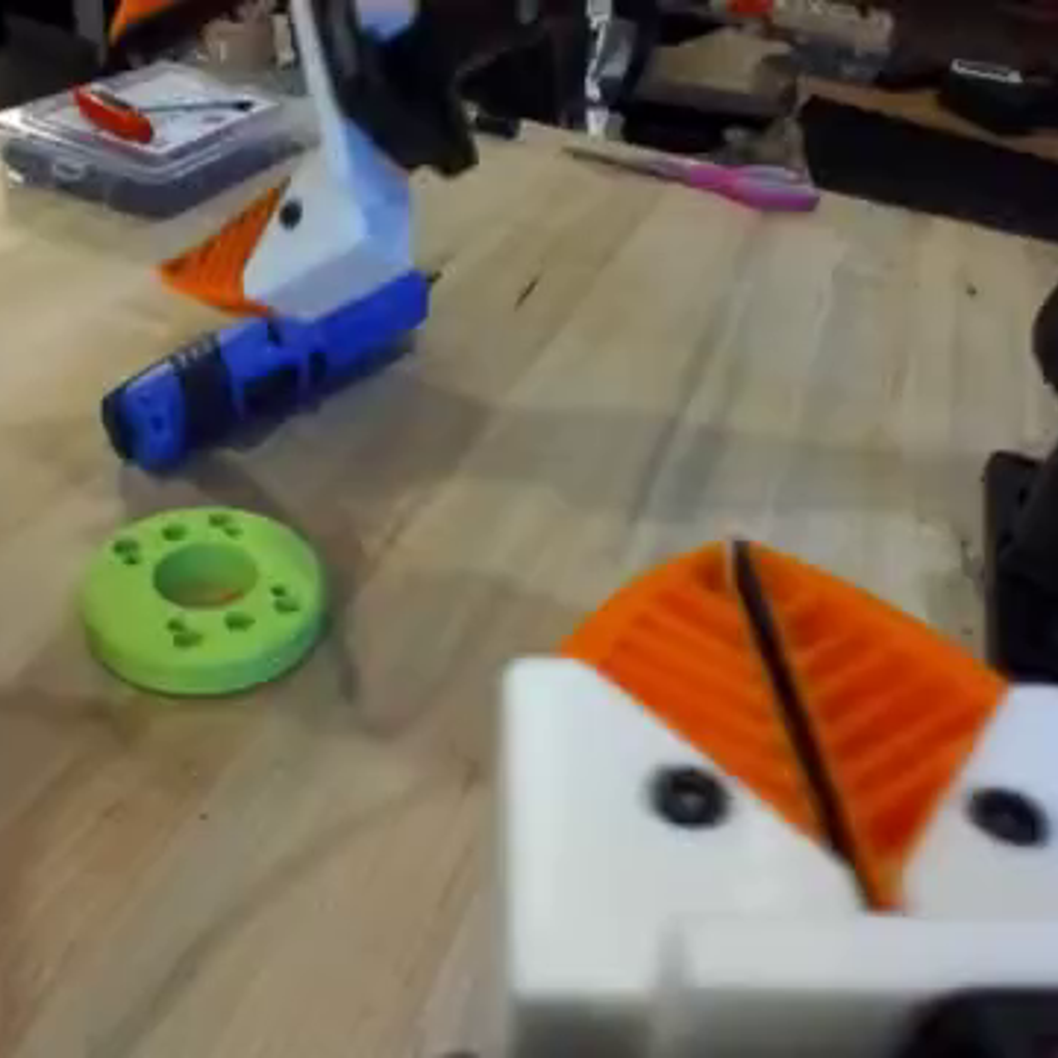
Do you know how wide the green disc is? ~8.5 cm.
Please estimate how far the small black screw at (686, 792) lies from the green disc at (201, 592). ~32.1 cm.
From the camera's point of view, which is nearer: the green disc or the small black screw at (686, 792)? The small black screw.
